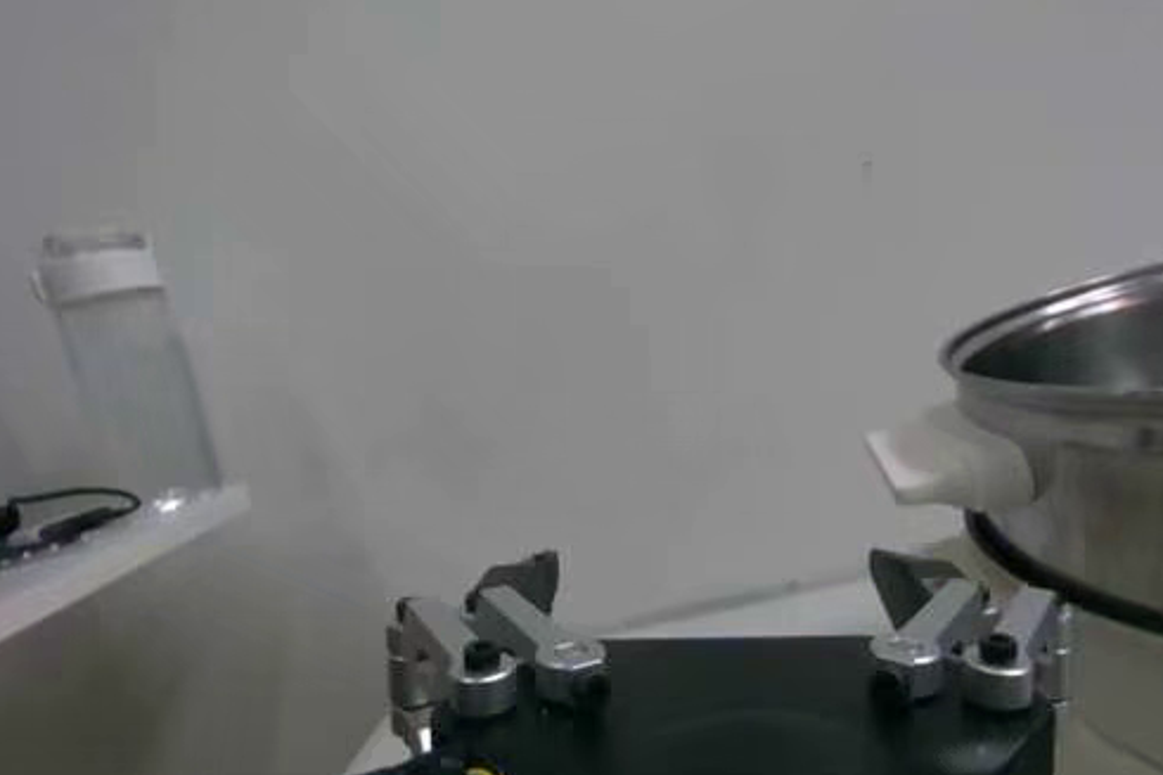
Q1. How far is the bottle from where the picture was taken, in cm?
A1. 54.0 centimetres.

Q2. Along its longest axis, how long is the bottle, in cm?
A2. 18.9 centimetres.

